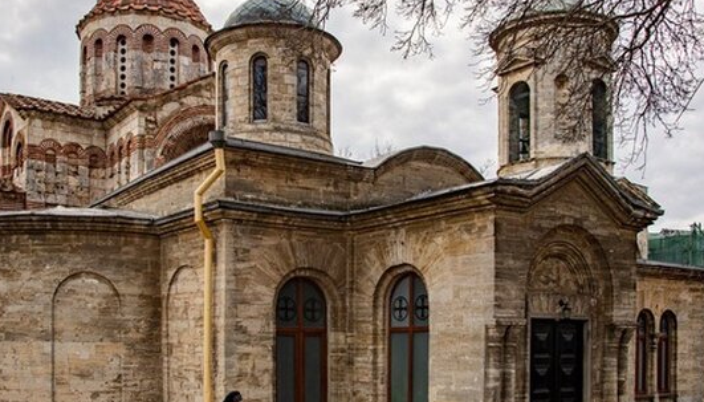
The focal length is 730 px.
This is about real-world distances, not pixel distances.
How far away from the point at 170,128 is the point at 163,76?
338 cm

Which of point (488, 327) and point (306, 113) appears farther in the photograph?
point (306, 113)

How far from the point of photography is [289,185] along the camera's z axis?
11602 mm

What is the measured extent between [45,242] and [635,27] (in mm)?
9037

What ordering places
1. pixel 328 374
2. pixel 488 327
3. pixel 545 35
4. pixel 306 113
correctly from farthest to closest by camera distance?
pixel 306 113
pixel 328 374
pixel 488 327
pixel 545 35

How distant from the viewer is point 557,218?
32.6 ft

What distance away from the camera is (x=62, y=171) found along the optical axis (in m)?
19.8

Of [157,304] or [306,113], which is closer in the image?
[157,304]

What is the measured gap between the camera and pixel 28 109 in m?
19.3

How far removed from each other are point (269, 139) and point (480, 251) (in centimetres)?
590

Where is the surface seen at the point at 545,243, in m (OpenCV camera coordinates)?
(2.63, 0.58, 9.96)

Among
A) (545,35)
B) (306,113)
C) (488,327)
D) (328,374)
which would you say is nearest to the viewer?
(545,35)

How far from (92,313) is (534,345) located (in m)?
6.73

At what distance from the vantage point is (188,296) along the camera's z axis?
36.7ft

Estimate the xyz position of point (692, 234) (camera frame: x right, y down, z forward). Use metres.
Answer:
(11.49, 1.12, 24.83)

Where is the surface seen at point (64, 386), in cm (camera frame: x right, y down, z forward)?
(-445, 287, 1115)

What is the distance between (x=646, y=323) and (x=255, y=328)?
10.7 metres

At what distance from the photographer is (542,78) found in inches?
600

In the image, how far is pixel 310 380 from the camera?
10960 mm

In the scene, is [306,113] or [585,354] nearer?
[585,354]

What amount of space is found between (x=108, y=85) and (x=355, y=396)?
14.1m

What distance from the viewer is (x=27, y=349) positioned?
11.2 m

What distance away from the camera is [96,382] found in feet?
36.8
